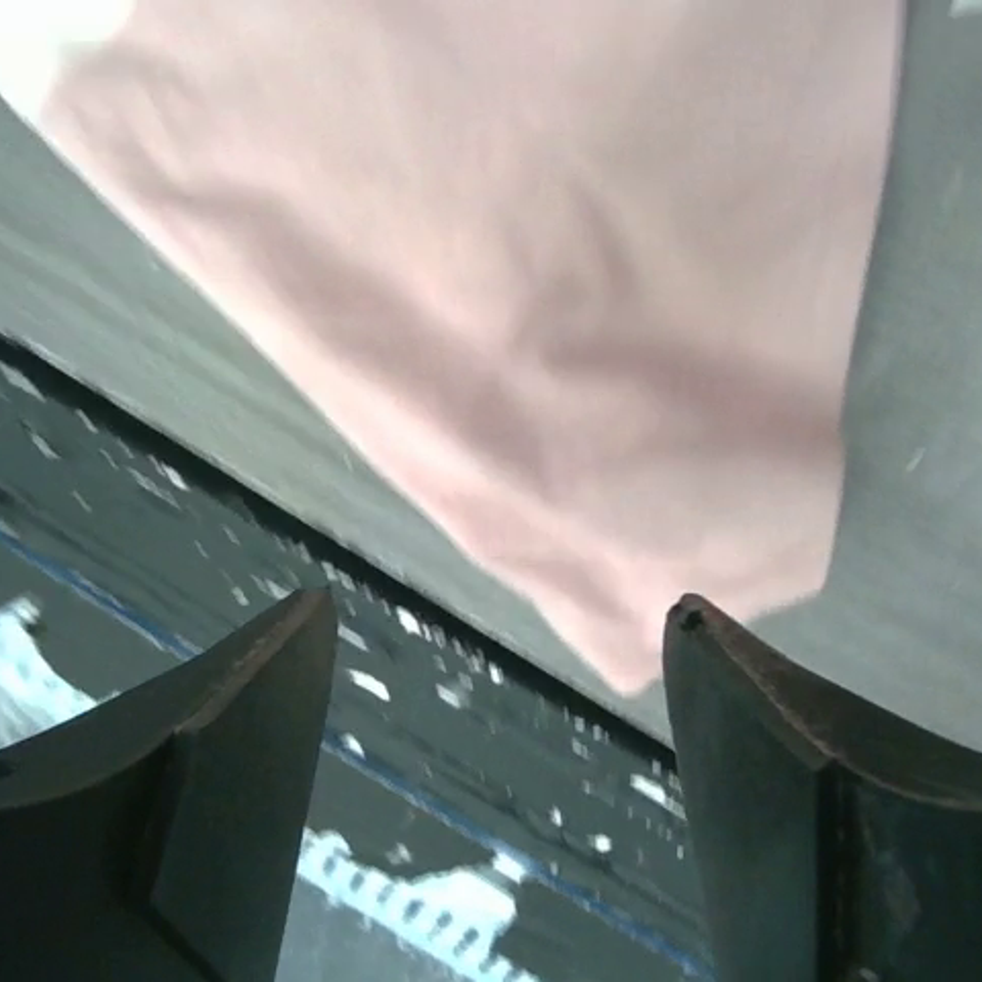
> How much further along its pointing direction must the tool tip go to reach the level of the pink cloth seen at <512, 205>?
About 103 millimeters.
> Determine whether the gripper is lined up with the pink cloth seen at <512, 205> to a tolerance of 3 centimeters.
Yes.
